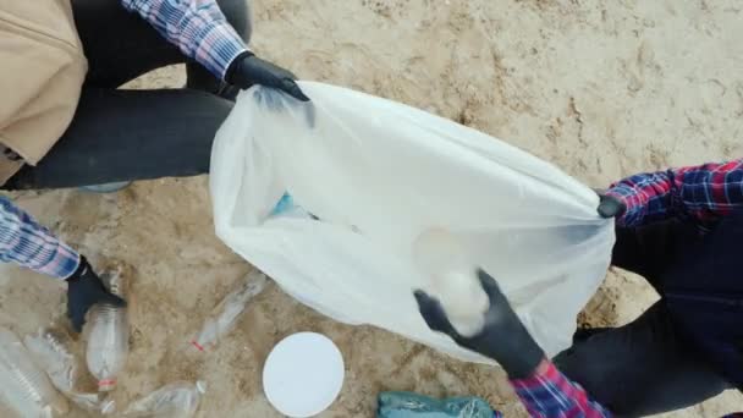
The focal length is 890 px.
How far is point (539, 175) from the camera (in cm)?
123.9
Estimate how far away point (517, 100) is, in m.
1.974
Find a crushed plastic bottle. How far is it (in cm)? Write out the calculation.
Location: (108, 337)
Opposite edges: (103, 391), (114, 274)
Size in pixels = √((114 - 103)² + (391 - 274)²) = 118 px
Physical size ≈ 21.8 cm
Depth = focal length · physical size / size in pixels = 890 · 21.8 / 118 = 164.4 cm
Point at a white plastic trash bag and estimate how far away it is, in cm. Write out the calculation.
Location: (394, 207)
Opposite edges: (214, 163), (606, 265)
Size in pixels = √((606 - 214)² + (265 - 163)²) = 405 px
Physical size ≈ 61.1 cm
Depth = focal length · physical size / size in pixels = 890 · 61.1 / 405 = 134.3 cm
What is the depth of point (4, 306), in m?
1.665
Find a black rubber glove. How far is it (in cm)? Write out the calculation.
Location: (494, 331)
Opposite edges: (416, 291), (541, 359)
Size in pixels = √((541 - 416)² + (359 - 291)²) = 142 px
Physical size ≈ 19.1 cm
Depth = focal length · physical size / size in pixels = 890 · 19.1 / 142 = 119.7 cm
